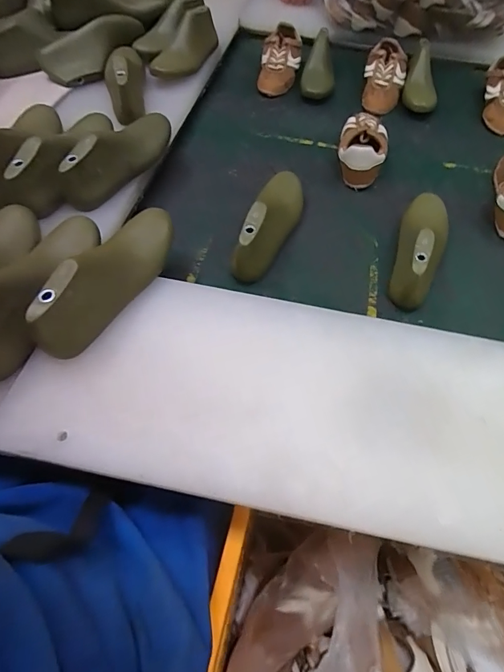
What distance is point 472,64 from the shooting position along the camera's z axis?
89.2cm

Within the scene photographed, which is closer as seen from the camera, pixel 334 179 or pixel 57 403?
pixel 57 403

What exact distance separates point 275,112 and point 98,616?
2.767ft

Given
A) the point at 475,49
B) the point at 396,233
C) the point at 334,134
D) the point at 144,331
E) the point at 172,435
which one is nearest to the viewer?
the point at 172,435

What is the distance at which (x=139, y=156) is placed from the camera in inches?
24.27

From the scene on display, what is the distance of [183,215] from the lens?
0.68 metres

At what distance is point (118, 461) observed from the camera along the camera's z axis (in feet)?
1.44

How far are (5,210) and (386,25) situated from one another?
3.056 feet

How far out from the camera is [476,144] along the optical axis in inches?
30.56

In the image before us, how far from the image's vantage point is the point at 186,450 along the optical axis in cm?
44.2

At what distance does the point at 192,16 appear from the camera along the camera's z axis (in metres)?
0.76

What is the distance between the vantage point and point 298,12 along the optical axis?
39.51 inches

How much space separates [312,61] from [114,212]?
612 millimetres

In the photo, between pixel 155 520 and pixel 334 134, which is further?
pixel 334 134

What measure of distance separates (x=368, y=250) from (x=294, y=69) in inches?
21.46

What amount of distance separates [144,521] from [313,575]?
0.20 metres

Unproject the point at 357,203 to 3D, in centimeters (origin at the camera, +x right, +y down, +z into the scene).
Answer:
(19.2, -24.1, 68.3)

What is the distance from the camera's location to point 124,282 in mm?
507

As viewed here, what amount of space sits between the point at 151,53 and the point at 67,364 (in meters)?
0.68

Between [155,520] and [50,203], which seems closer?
[155,520]

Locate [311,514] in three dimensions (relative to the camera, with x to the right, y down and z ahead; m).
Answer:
(0.060, 0.174, 0.412)

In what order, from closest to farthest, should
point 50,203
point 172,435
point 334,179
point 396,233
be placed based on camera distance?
1. point 172,435
2. point 50,203
3. point 396,233
4. point 334,179

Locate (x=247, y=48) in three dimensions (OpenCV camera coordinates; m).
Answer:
(-0.010, -0.688, 0.882)
